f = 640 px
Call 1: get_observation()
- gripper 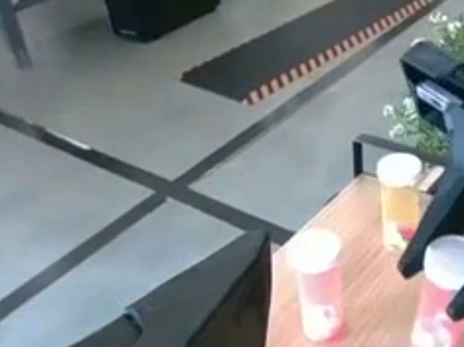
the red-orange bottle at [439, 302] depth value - 0.26 metres
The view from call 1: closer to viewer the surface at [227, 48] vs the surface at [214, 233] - the surface at [214, 233]
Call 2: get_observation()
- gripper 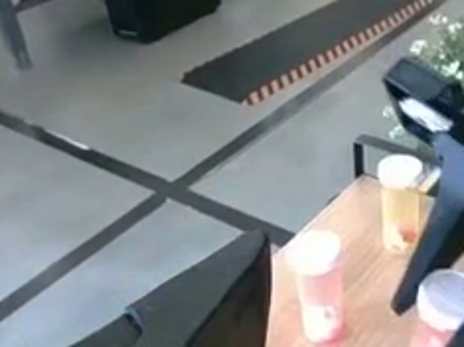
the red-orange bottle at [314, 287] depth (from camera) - 0.33 metres
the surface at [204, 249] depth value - 1.95 metres
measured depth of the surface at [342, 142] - 2.32 metres
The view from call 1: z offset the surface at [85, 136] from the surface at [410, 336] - 2.29 metres
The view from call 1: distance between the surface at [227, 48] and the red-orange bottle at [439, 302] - 3.00 metres
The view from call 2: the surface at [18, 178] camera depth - 2.46 metres
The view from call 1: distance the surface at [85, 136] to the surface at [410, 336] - 2.40 metres
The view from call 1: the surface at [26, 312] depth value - 1.85 metres
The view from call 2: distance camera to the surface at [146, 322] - 0.08 metres
